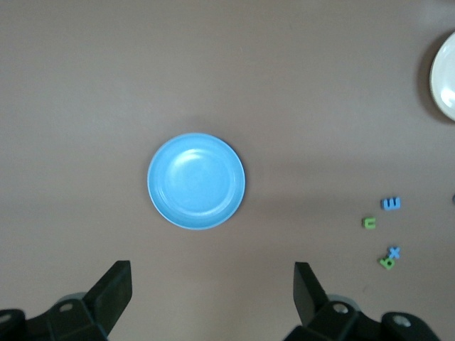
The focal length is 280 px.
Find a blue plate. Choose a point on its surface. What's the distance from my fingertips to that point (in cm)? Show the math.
Where the fingertips would meet: pixel (212, 277), depth ≈ 16.4 cm
Blue plate: pixel (196, 174), depth ≈ 58.4 cm
Ahead = object depth − fingertip depth = 58.4 − 16.4 = 42.0 cm
Right of the fingertips ≈ -6.0 cm
Down from the fingertips ≈ -6.0 cm
Distance = √(ahead² + right² + down²) = √(42.0² + (-6.0)² + (-6.0)²) = 42.8 cm
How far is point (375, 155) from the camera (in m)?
0.60
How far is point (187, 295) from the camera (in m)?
0.62
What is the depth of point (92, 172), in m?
0.58
